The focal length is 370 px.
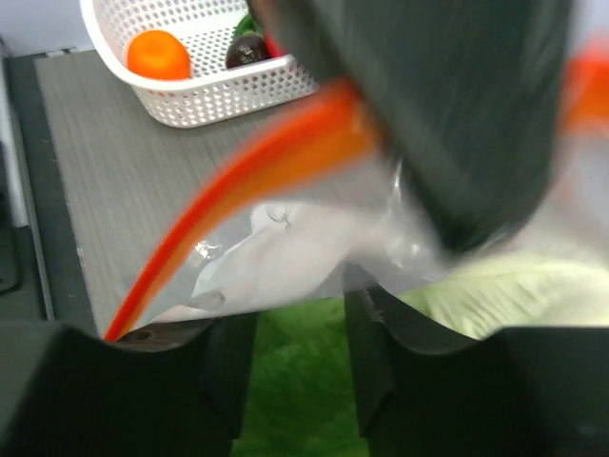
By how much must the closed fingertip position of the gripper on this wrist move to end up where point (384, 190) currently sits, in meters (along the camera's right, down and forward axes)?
(0.097, -0.062, 0.294)

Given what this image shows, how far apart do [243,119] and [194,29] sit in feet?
0.627

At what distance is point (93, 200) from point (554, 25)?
0.437 metres

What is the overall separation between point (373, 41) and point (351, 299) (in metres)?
0.082

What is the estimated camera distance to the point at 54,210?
15.36 inches

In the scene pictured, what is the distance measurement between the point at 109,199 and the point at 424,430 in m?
0.418

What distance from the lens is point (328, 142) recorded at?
0.062m

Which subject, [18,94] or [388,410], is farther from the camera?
[18,94]

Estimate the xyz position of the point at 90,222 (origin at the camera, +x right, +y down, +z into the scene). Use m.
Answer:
(-0.224, -0.006, 0.384)

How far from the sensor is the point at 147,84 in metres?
0.368

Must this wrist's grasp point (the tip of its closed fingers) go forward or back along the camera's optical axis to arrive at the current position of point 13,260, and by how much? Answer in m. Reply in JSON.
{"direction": "forward", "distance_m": 0.202}

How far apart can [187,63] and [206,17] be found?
0.472 ft

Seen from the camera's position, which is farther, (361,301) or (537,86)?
(361,301)

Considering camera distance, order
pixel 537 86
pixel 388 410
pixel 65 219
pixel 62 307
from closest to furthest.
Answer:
pixel 537 86 → pixel 388 410 → pixel 62 307 → pixel 65 219

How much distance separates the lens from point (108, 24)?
1.511ft

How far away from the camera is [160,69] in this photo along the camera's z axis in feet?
1.419

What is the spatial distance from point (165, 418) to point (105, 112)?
49.1 centimetres

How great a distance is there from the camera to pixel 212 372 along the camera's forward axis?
0.077m

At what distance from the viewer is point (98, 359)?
4.1 cm

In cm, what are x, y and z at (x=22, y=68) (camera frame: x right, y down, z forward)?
(-37.7, -21.3, 49.1)

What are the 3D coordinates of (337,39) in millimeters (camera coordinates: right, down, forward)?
(4, -25, 49)

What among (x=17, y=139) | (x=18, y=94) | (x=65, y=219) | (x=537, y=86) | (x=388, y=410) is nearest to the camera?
(x=537, y=86)

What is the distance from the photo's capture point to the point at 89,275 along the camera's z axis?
0.356 meters

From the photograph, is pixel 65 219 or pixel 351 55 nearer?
pixel 351 55

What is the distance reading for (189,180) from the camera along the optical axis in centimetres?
42.2

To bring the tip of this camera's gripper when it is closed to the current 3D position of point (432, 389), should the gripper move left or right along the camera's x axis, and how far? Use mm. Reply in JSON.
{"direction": "right", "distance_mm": 20}

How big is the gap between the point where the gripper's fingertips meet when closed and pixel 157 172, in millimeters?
330
